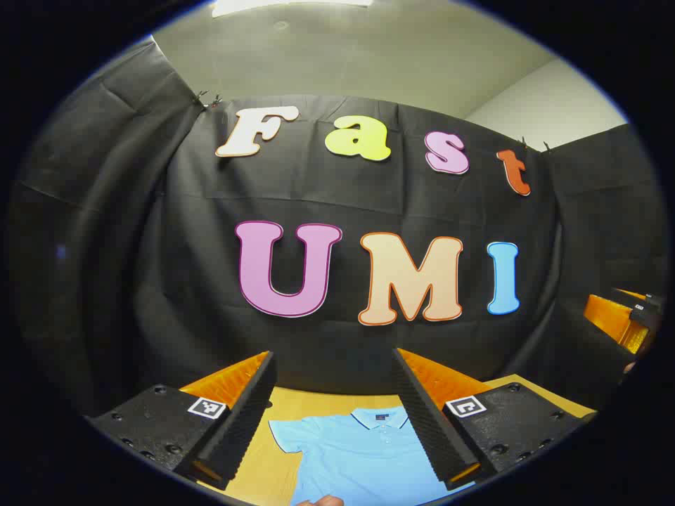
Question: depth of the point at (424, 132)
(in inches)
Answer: around 29.9in

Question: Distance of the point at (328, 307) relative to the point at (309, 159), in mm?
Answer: around 552mm

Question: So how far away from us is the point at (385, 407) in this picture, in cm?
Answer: around 51.9cm

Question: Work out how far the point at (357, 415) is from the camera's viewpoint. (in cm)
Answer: around 46.5cm

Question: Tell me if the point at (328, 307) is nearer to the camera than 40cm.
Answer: no

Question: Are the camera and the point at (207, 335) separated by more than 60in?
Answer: no

